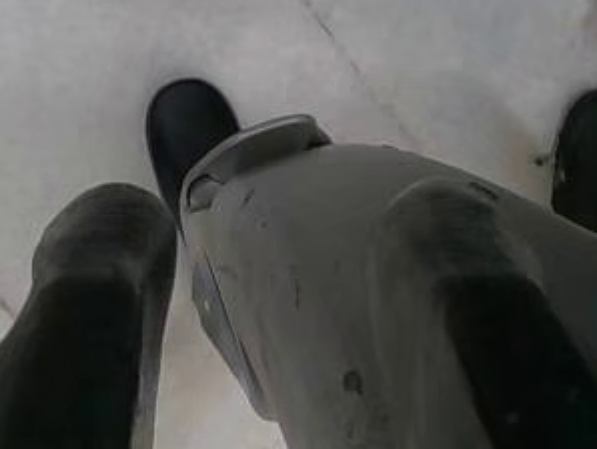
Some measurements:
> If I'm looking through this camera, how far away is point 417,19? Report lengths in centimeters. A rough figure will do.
About 61 centimeters
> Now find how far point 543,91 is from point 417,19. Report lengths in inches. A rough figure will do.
About 4 inches
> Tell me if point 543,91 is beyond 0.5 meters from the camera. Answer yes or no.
Yes
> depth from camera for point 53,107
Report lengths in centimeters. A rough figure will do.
About 56 centimeters
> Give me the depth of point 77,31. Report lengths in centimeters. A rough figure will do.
About 56 centimeters
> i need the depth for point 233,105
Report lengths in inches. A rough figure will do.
About 23 inches
